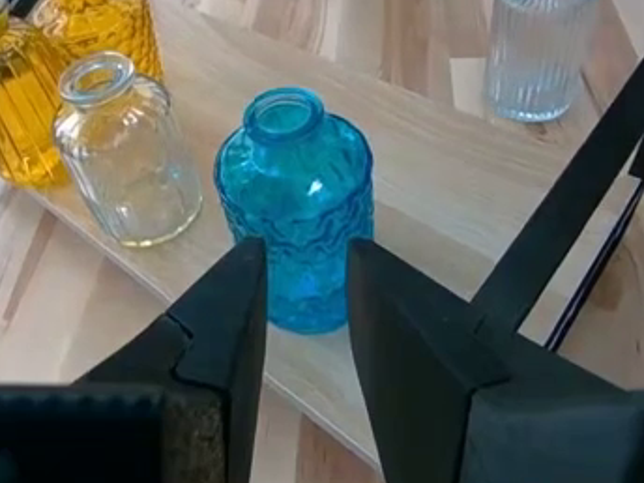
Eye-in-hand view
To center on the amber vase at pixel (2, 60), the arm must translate left.
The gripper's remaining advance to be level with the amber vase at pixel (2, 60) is 22.7 centimetres.
